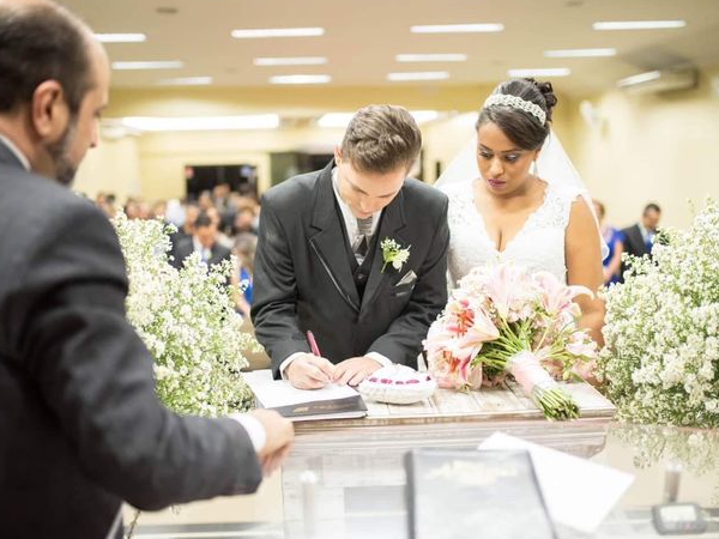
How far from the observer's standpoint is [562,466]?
149cm

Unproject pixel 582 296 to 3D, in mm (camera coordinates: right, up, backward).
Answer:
(782, -94, -2630)

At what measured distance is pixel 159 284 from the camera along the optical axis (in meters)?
1.77

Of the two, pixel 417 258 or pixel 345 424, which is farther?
pixel 417 258

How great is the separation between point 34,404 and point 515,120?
1980 mm

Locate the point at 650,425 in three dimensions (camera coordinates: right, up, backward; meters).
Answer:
(0.69, -0.37, -1.79)

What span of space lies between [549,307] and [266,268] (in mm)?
996

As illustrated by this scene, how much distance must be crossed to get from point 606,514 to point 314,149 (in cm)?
2606

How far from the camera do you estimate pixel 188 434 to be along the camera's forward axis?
3.50 feet

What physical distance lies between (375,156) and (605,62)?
49.5ft

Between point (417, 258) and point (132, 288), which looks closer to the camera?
point (132, 288)

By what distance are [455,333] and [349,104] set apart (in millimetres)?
19673

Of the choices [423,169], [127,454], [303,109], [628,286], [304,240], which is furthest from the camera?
[423,169]

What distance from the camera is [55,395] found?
37.9 inches

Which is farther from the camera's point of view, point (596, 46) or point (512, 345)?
point (596, 46)

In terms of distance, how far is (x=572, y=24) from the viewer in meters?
11.7

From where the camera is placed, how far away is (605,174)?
758 inches

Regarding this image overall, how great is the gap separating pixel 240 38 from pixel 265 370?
11073 mm

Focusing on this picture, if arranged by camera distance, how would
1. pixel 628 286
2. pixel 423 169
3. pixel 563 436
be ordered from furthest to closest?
pixel 423 169
pixel 628 286
pixel 563 436

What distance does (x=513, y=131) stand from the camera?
102 inches

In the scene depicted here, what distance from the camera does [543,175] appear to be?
3.14m

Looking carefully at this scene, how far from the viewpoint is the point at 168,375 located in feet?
5.48

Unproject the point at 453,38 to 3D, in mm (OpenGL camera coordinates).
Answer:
(1613, 3957, -12901)
